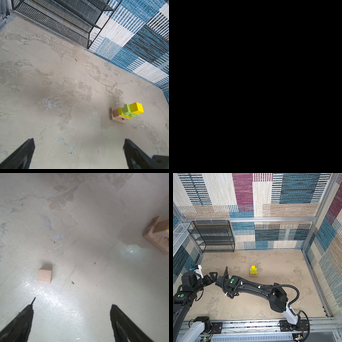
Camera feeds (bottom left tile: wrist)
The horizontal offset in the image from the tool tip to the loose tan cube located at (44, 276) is 2 inches left.
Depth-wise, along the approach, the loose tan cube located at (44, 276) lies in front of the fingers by 4 inches.
